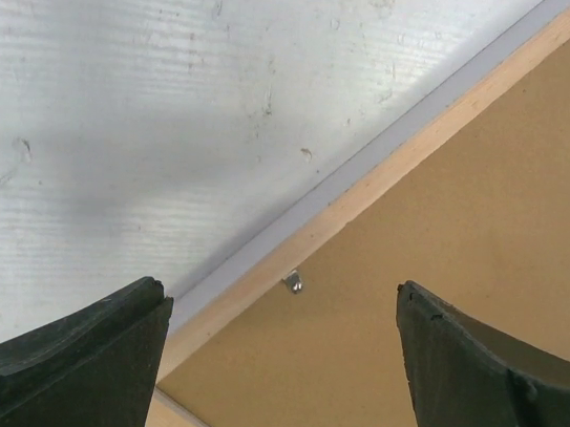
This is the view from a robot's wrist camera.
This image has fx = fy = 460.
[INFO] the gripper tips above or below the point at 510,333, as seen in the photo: Above.
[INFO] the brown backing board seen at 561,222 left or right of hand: Right.
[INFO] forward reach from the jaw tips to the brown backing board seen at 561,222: 11.9 cm.
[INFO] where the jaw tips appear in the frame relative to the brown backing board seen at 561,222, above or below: Below.
